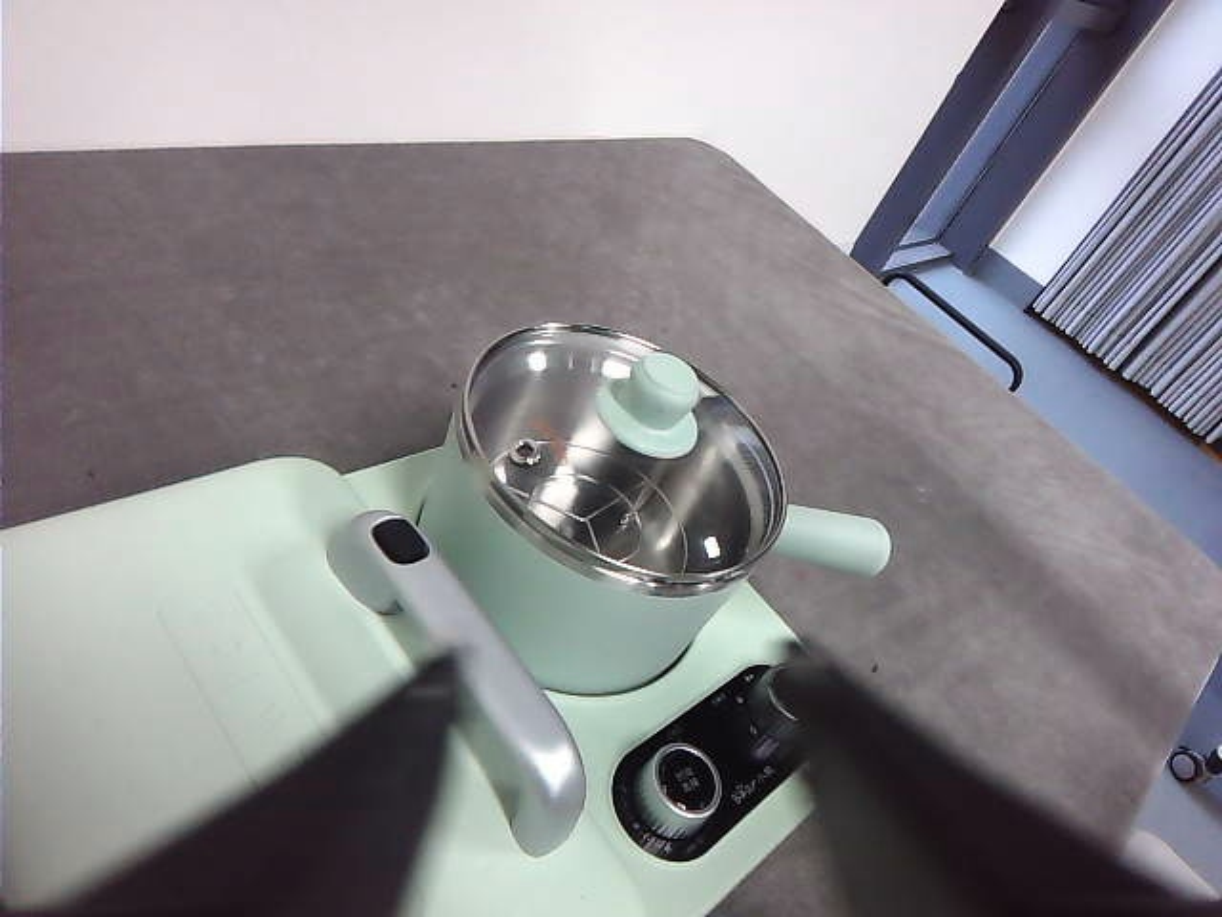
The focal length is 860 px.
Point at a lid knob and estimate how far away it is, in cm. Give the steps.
Pixel: (646, 405)
Edge pixels: (630, 371), (688, 452)
Apparent size = sqrt((688 - 630)^2 + (452 - 371)^2) = 100 px
Physical size ≈ 4.3 cm
Depth = focal length * physical size / apparent size = 860 * 4.3 / 100 = 37.0 cm
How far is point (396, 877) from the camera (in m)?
0.094
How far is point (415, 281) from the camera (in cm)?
65.8
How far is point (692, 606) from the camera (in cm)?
37.1
